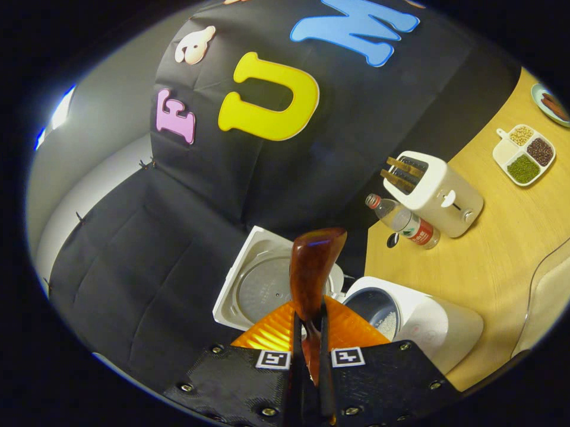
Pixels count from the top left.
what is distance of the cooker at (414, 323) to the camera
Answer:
Somewhere near 0.135 m.
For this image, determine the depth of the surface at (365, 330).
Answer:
About 0.081 m from the camera.
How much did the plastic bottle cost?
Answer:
The photo doesn't show what the bottle cost, so I can't tell.
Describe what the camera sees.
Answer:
A gripper holds a glossy reddish-brown object in front of an open white rice cooker on a wooden table. Nearby are a white appliance with slices in its top, a clear bottle with a red label, and a divided dish of grains and beans. Large colorful letters hang on a black cloth backdrop.
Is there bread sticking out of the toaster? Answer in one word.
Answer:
Yes
